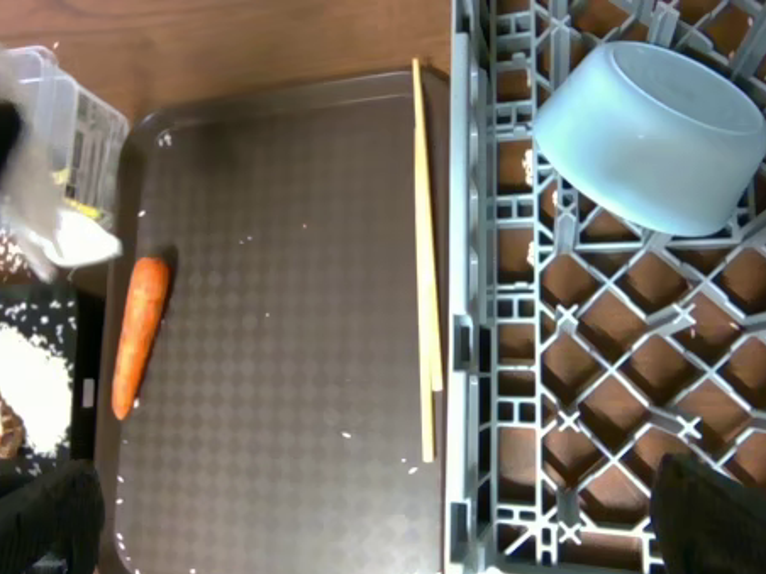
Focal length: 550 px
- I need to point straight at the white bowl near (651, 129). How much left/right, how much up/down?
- Right 126 mm / up 39 mm.
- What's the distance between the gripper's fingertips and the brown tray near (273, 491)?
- Approx. 341 mm.
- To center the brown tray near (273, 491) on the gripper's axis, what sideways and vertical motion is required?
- Left 75 mm / down 228 mm.
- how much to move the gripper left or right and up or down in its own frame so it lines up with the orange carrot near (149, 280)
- Left 182 mm / down 97 mm.
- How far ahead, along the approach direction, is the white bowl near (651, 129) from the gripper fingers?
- Approx. 188 mm.
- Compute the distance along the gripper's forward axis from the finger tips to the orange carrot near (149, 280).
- Approx. 337 mm.
